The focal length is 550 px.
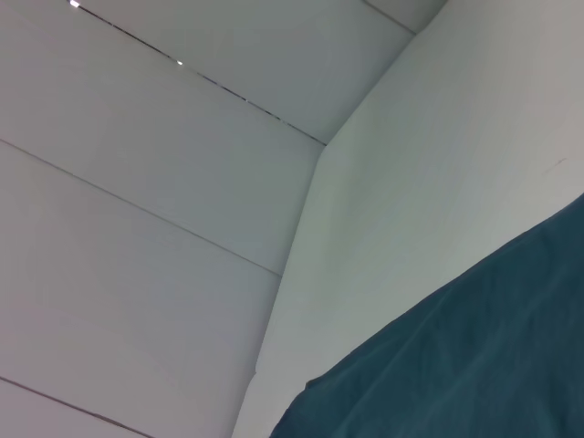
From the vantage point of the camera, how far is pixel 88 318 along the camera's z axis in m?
0.951

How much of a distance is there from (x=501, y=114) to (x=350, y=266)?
1.000 ft

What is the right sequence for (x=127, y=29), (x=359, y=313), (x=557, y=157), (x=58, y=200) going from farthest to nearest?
1. (x=127, y=29)
2. (x=58, y=200)
3. (x=359, y=313)
4. (x=557, y=157)

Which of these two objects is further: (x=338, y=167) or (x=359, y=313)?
(x=338, y=167)

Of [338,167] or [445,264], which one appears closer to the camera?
[445,264]

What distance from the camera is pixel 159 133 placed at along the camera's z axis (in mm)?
1165

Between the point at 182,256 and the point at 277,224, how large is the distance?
0.229m

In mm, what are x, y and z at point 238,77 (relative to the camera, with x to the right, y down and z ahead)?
(-131, -322, 1232)

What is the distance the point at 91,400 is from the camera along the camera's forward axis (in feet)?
2.944

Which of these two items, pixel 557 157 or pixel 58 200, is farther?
pixel 58 200

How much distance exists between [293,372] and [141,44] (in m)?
0.807

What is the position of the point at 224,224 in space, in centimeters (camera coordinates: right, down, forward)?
(-15.0, 0.7, 113.9)

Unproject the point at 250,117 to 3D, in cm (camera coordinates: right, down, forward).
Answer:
(-10.8, -24.1, 127.3)

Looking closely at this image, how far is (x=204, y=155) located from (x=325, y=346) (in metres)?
0.592

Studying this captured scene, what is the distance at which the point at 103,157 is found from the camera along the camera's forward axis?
43.06 inches

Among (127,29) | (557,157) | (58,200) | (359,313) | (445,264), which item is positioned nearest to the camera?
(557,157)

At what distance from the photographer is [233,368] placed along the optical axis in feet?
3.324

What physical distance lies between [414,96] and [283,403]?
522 mm

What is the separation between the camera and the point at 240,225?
1154mm

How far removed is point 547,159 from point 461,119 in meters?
0.225

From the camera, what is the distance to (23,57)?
3.666 feet

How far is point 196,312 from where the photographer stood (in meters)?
1.031

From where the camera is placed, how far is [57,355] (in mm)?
905
